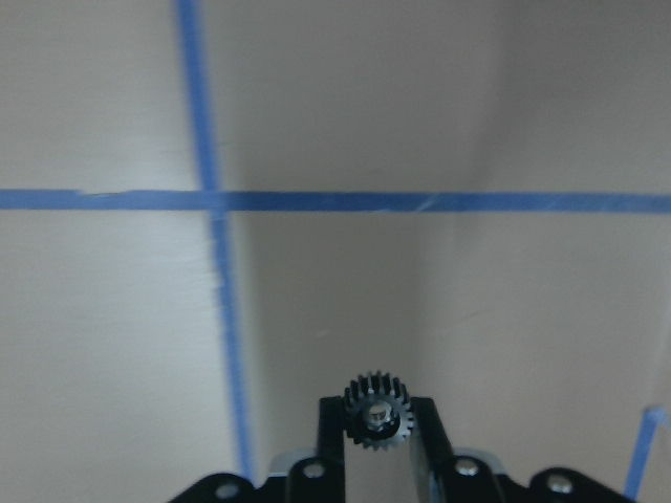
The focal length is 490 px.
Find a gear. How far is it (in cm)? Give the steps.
Position in the image: (381, 419)
Edges: (374, 373), (383, 447)
Apparent size = √((383 − 374)² + (447 − 373)²) = 75 px
Physical size ≈ 2.2 cm
Depth = focal length × physical size ÷ apparent size = 490 × 2.2 ÷ 75 = 14.4 cm
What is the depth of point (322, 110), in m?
0.22
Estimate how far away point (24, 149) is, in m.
0.22
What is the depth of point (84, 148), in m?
0.22
